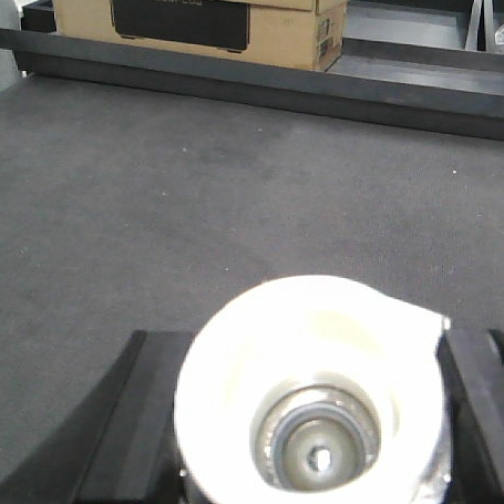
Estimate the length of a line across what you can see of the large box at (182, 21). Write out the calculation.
Real size ≈ 51.8 cm
Endpoints: (57, 21), (343, 21)
Size in pixels = 343 − 57 = 286 px
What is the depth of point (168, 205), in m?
0.728
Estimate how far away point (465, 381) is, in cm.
9.3
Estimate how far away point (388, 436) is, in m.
0.099
